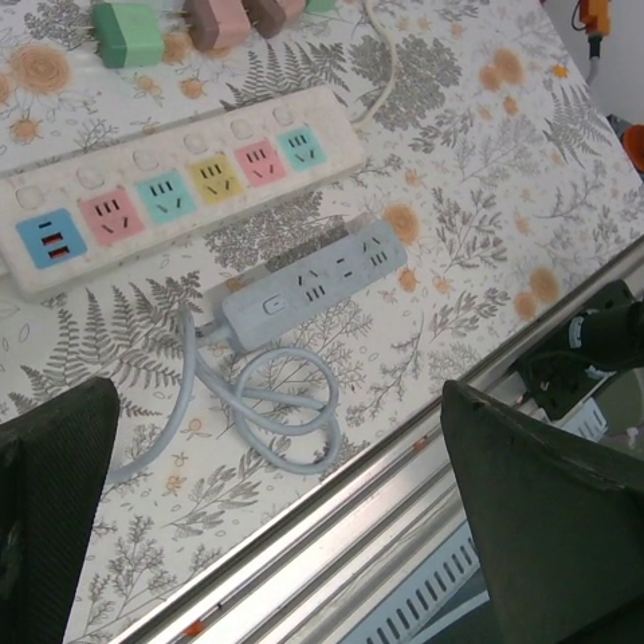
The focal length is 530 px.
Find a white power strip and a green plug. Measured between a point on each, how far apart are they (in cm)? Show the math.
White power strip: pixel (67, 220), depth ~ 34.6 cm
Green plug: pixel (126, 30), depth ~ 39.8 cm
Gap across the image ~ 15.8 cm
Depth gap = 39.8 - 34.6 = 5.2 cm
Distance = sqrt(gap across the image**2 + depth gap**2) = sqrt(15.8**2 + 5.2**2) = 16.6 cm
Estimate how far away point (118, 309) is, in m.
0.376
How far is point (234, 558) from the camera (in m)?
0.369
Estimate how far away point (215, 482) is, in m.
0.375
